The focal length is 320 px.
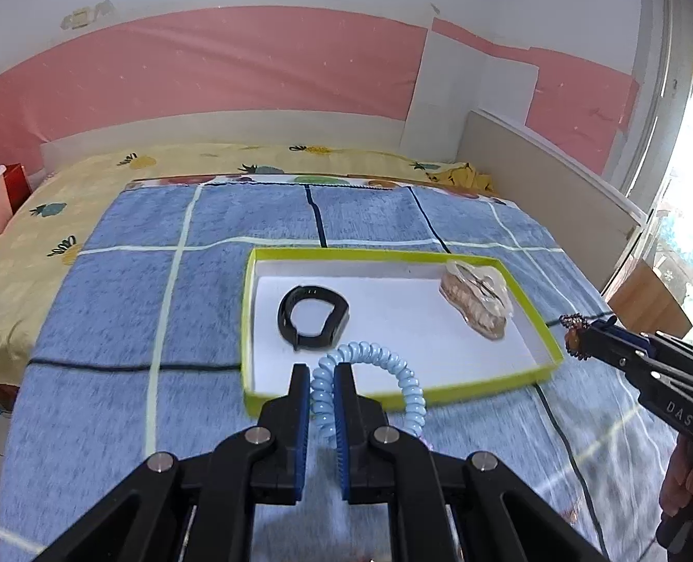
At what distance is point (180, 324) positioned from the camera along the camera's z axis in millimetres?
237

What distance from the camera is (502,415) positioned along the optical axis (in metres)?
0.227

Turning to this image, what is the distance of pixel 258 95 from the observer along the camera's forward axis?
1092 millimetres

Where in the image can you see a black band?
(313, 317)

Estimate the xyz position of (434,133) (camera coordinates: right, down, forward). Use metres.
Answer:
(0.424, -0.691, 1.343)

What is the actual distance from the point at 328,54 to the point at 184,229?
110.7cm

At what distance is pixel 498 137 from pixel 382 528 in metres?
1.390

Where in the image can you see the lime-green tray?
(534, 321)

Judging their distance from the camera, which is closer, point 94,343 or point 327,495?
point 327,495

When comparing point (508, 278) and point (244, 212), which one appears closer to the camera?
point (508, 278)

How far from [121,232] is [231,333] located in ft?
0.704

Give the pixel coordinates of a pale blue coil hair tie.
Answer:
[379, 375]

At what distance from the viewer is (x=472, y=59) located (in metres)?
1.113

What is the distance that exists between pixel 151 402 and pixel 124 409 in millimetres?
22

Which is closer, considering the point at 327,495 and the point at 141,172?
the point at 327,495

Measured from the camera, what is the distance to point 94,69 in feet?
2.521

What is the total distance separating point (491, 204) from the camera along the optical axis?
52.8cm

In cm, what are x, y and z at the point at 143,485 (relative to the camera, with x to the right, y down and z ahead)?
(-4.2, 4.3, 4.6)

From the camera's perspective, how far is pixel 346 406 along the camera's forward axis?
0.088m

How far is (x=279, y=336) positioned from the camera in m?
0.248
